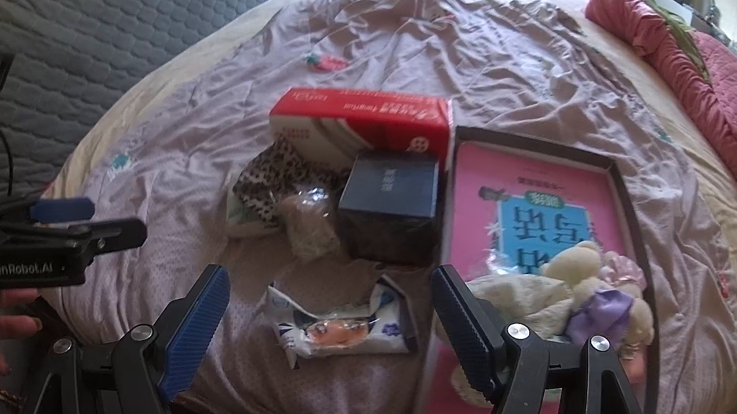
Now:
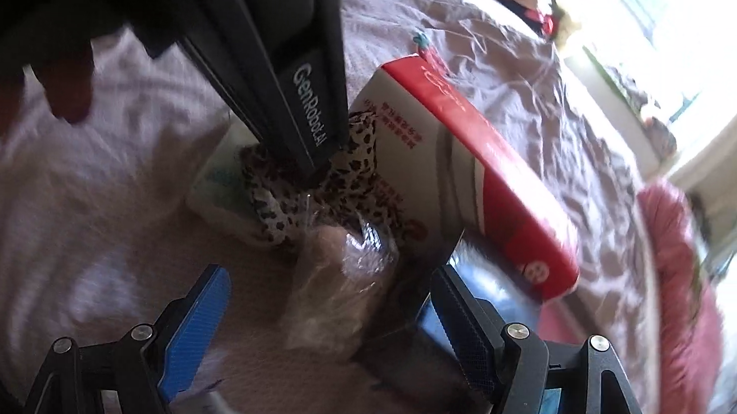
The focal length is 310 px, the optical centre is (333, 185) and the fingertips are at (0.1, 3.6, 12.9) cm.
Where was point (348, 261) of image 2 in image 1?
[300, 206]
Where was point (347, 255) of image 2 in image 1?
[298, 204]
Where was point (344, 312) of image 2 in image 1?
[317, 231]
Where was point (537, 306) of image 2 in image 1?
[437, 161]
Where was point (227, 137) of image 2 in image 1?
[228, 194]
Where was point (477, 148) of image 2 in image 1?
[336, 115]
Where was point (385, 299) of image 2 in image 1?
[335, 214]
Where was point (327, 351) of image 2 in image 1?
[327, 256]
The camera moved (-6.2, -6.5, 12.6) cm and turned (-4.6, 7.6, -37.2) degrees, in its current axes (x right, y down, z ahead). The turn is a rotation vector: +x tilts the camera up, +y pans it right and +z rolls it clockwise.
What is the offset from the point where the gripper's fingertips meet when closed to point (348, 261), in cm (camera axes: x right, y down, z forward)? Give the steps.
Same point in image 1: (300, 206)
Lens distortion: small
Without the rotation = (300, 206) rotated by (4.6, -7.6, 37.2) degrees = (262, 145)
Parallax in y = 145 - 261 = -116 px
Pixels from centre = 145 - 185 = -40 px
Depth = (focal length * move down - pixels from centre * move ahead) / parallax = (310 * (-6.5) - (-40) * 12.6) / (-116) = (-2015 - (-504)) / (-116) = -1511 / (-116) = 13.0 cm
Right of the camera = (x - centre x) * depth / focal length = (348 - 333) * 13.0 / 310 = 0.6 cm
Down from the camera = (y - centre y) * depth / focal length = (261 - 185) * 13.0 / 310 = 3.2 cm
Offset = (right, down, depth) - fingertips = (0.6, 3.2, 13.0) - (0.1, 3.6, 12.9) = (0.5, -0.4, 0.1) cm
Between the fingers? yes
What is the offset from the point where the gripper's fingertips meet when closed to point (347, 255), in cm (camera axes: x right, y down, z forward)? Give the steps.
Same point in image 1: (298, 204)
Lens distortion: small
Without the rotation = (298, 204) rotated by (4.6, -7.6, 37.2) degrees = (262, 142)
Parallax in y = 142 - 255 = -113 px
Pixels from centre = 142 - 185 = -43 px
Depth = (focal length * move down - pixels from centre * move ahead) / parallax = (310 * (-6.5) - (-43) * 12.6) / (-113) = (-2015 - (-541.8)) / (-113) = -1473.2 / (-113) = 13.0 cm
Right of the camera = (x - centre x) * depth / focal length = (347 - 333) * 13.0 / 310 = 0.6 cm
Down from the camera = (y - centre y) * depth / focal length = (255 - 185) * 13.0 / 310 = 2.9 cm
Offset = (right, down, depth) - fingertips = (0.6, 2.9, 13.0) - (0.1, 3.6, 12.9) = (0.5, -0.7, 0.1) cm
Between the fingers? yes
